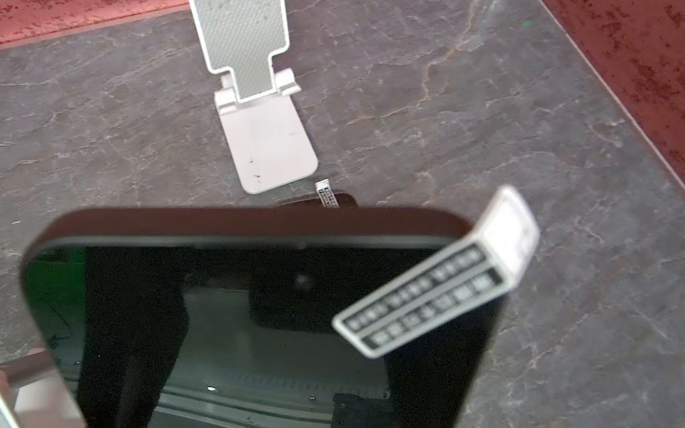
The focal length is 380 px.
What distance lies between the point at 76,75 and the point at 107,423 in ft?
1.294

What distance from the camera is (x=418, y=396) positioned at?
0.229ft

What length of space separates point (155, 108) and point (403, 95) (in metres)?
0.233

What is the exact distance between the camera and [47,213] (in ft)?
0.907

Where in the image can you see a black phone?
[251,356]

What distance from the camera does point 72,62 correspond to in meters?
0.348

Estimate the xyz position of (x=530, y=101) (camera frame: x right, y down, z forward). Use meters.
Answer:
(0.157, -0.091, 0.379)

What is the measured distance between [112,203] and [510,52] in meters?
0.387

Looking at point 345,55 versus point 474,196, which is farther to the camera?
point 345,55

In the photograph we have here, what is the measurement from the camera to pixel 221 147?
325 millimetres

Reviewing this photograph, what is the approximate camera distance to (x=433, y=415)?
0.240 feet

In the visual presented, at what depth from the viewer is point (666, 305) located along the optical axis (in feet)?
1.015

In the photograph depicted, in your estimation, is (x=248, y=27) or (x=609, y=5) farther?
(x=609, y=5)

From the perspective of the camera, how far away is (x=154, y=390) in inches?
2.60

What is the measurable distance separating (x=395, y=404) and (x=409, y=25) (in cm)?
40.1

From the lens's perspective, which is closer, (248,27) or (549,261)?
(248,27)

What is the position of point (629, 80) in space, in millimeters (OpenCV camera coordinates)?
(270, -121, 444)

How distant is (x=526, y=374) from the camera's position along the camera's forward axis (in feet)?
0.907
